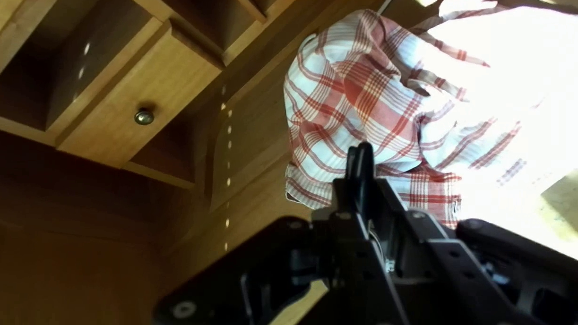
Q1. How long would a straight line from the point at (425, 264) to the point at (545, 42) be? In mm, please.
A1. 391 mm

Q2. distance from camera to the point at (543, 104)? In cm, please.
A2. 35.3 cm

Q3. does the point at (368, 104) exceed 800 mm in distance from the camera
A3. no

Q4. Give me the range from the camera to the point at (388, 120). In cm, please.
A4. 33.0 cm

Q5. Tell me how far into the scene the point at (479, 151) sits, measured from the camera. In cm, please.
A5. 34.7 cm

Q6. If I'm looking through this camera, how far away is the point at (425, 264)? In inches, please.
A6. 3.8 in

